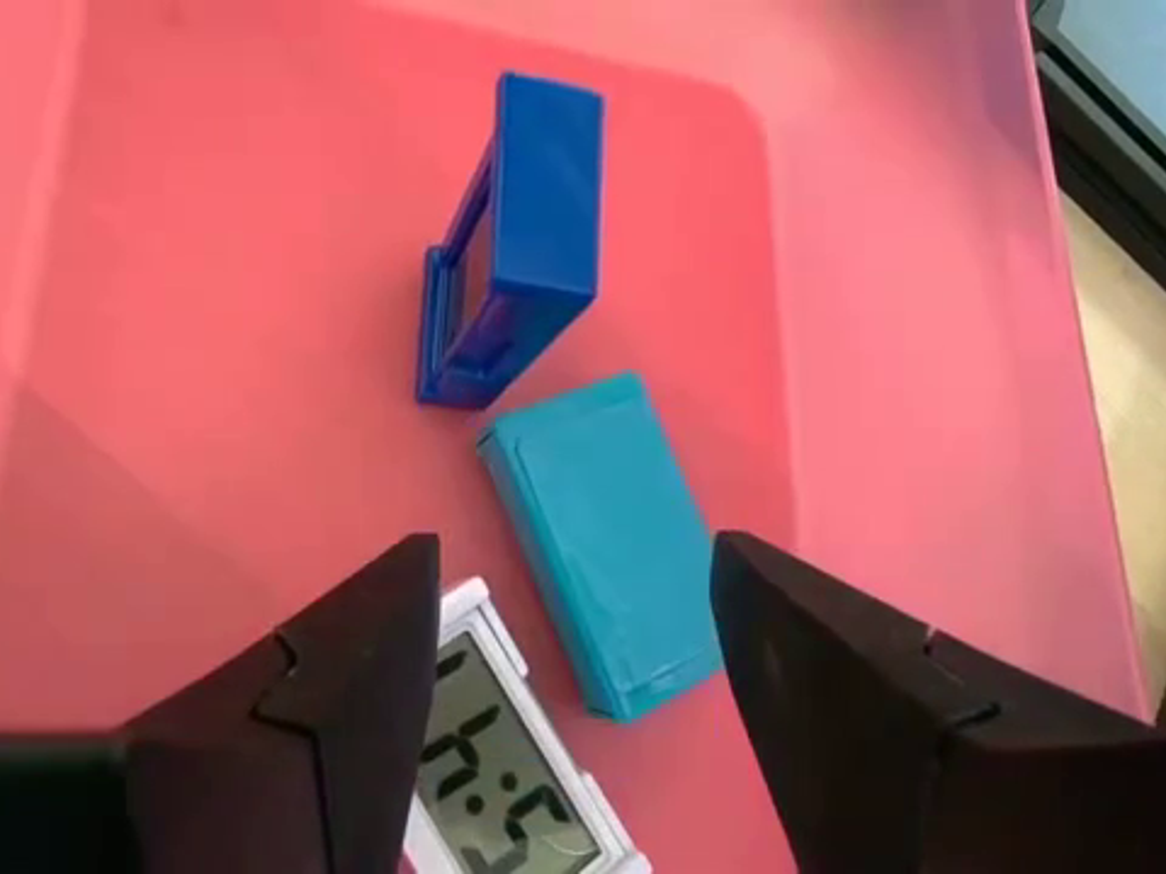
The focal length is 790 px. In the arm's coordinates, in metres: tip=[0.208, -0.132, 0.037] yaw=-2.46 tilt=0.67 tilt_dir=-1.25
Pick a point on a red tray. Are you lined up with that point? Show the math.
Red tray: at (105, 365)
Going straight down, the gripper lands at: (488, 591)
Gap right in the image ≈ -0.077 m
Gap up in the image ≈ 0.040 m
Image right, in the arm's axes = (cos(yaw), sin(yaw)) = (cos(-2.46), sin(-2.46)) = (-0.777, -0.630)
Image up, in the arm's axes = (-sin(yaw), cos(yaw)) = (0.630, -0.777)
Move = gap right × image right + gap up × image up = -0.077 × (-0.777, -0.630) + 0.040 × (0.630, -0.777) = (0.085, 0.017) m
New position = tip + move = (0.208, -0.132) + (0.085, 0.017) = (0.293, -0.115) m
Length of the move = √(0.085² + 0.017²) = 0.087 m
Lined up (within 0.02 m)? 0.087 ≥ 0.02, so no
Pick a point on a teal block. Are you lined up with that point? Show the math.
Teal block: at (610, 540)
Going straight down, the gripper lands at: (488, 591)
Gap right in the image ≈ 0.019 m
Gap up in the image ≈ 0.009 m
Image right, in the arm's axes = (cos(yaw), sin(yaw)) = (cos(-2.46), sin(-2.46)) = (-0.777, -0.630)
Image up, in the arm's axes = (-sin(yaw), cos(yaw)) = (0.630, -0.777)
Move = gap right × image right + gap up × image up = 0.019 × (-0.777, -0.630) + 0.009 × (0.630, -0.777) = (-0.009, -0.019) m
New position = tip + move = (0.208, -0.132) + (-0.009, -0.019) = (0.199, -0.151) m
Length of the move = √((-0.009)² + (-0.019)²) = 0.021 m
Lined up (within 0.02 m)? 0.021 ≥ 0.02, so no
